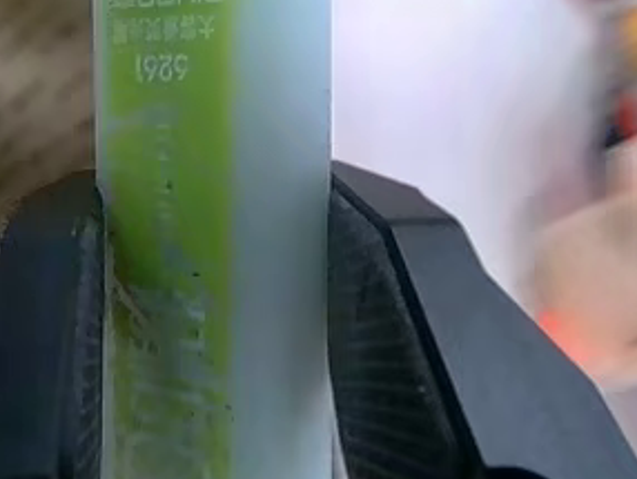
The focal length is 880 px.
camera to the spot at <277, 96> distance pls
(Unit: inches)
Approximately 3.4 inches
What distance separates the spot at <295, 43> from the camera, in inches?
Approximately 3.5 inches
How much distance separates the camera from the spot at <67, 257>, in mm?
Approximately 75 millimeters
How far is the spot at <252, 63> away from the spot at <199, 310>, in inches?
Approximately 1.0 inches
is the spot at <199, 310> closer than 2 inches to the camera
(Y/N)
N
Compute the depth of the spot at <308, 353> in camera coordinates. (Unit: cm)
Approximately 9.4 centimeters
